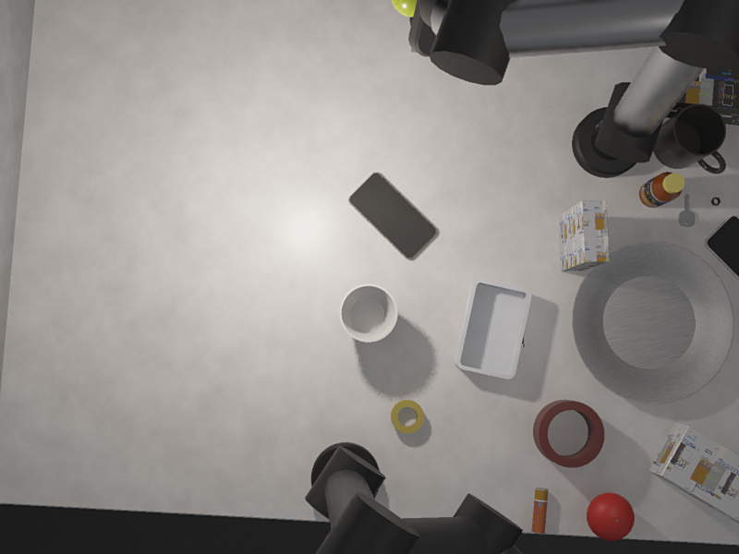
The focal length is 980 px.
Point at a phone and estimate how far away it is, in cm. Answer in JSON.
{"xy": [393, 215], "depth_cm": 160.4}
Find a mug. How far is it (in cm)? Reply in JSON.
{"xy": [693, 135], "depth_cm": 163.0}
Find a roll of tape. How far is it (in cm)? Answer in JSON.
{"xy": [407, 427], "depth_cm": 156.8}
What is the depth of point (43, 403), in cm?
157.6
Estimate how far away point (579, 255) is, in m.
1.48
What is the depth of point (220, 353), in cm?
158.9
